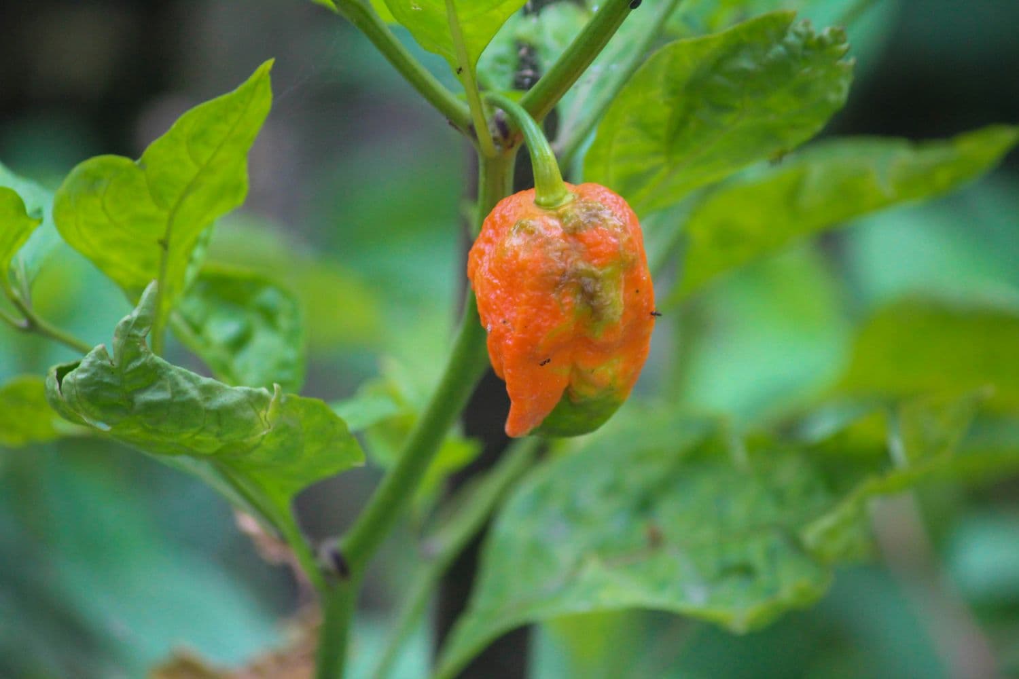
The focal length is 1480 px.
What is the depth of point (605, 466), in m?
0.429
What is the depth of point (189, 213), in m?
0.312
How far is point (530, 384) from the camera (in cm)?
27.2
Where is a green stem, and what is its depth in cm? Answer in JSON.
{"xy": [420, 441], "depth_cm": 32.1}
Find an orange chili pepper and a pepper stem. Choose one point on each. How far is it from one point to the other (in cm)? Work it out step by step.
Orange chili pepper: at (564, 307), depth ~ 26.5 cm
Pepper stem: at (539, 155), depth ~ 26.6 cm
Offset in the image plane ~ 2.8 cm
Depth offset = 26.6 - 26.5 = 0.1 cm
Total distance = sqrt(offset in the image plane**2 + depth offset**2) = sqrt(2.8**2 + 0.1**2) = 2.8 cm
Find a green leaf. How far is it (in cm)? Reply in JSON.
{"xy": [202, 415], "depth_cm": 27.8}
